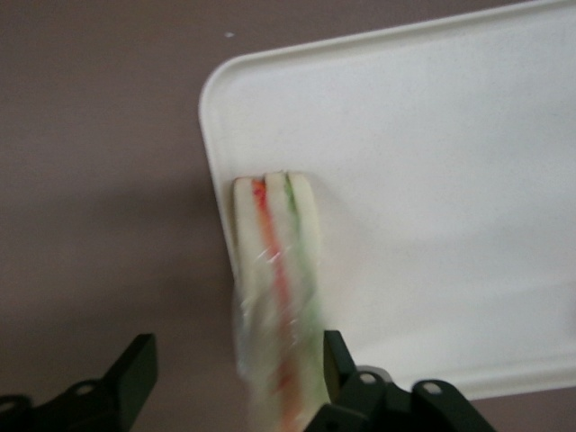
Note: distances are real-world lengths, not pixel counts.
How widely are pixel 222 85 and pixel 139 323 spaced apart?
187 millimetres

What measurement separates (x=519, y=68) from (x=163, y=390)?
1.140 feet

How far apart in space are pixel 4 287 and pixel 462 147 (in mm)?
347

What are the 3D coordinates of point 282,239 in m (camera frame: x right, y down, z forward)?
(-0.005, 0.011, 0.208)

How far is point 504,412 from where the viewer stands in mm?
279

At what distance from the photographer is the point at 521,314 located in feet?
0.854

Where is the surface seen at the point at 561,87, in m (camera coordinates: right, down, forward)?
(0.176, -0.086, 0.225)

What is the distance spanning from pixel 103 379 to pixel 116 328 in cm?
17.8

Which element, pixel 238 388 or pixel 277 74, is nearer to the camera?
pixel 277 74

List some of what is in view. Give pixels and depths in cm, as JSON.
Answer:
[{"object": "sandwich", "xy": [274, 298], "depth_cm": 19.4}]

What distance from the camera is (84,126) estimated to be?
235 millimetres

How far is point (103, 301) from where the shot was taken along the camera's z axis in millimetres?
264

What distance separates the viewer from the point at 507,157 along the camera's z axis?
0.235m

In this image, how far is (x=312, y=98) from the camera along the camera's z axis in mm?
229

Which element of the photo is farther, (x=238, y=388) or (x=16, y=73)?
(x=238, y=388)

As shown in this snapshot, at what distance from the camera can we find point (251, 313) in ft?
0.642

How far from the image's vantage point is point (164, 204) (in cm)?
24.7

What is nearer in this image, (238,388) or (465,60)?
(465,60)
